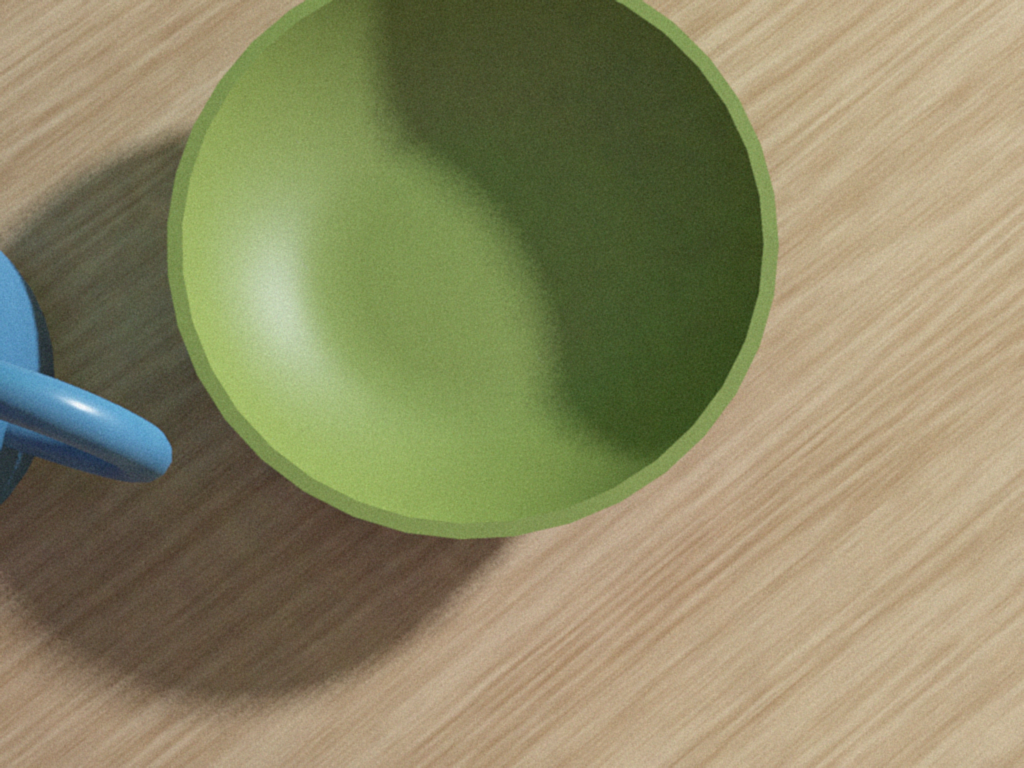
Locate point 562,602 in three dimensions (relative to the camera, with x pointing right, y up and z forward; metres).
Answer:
(0.010, -0.045, 0.372)

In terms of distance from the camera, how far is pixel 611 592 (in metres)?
0.37

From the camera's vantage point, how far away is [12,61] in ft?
1.30

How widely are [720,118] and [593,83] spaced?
31 millimetres

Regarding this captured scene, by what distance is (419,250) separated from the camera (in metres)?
0.38

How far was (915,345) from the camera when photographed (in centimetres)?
38.4

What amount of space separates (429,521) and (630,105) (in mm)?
101

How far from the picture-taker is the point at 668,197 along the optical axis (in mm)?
381

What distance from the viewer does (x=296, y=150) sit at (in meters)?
0.38

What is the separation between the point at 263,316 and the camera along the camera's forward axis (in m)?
0.37

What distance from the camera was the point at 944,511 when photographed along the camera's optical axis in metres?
0.38

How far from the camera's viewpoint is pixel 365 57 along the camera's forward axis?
382 mm

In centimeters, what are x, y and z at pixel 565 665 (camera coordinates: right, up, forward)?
(1.1, -5.7, 37.0)

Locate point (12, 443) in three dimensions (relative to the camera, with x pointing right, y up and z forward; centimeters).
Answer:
(-9.8, -1.2, 35.7)

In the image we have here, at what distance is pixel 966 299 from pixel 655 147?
0.07 meters

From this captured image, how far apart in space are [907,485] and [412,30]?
14.1 centimetres

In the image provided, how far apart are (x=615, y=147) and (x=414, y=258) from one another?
4.9 cm

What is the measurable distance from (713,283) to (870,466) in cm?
5.1
